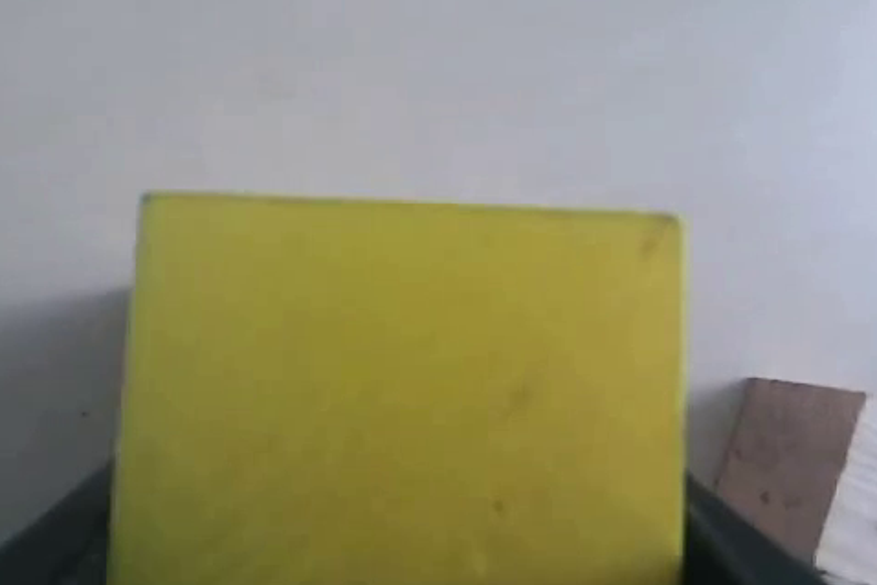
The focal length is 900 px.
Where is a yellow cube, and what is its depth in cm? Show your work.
Location: (395, 479)
Opposite edges: (114, 475), (683, 496)
Size in the image = √((683 − 114)² + (496 − 475)²) = 569 px
Physical size ≈ 5.3 cm
Distance = focal length × physical size / size in the image = 900 × 5.3 / 569 = 8.4 cm
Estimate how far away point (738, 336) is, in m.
0.286
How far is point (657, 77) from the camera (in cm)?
28.2
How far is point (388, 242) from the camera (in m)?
0.087
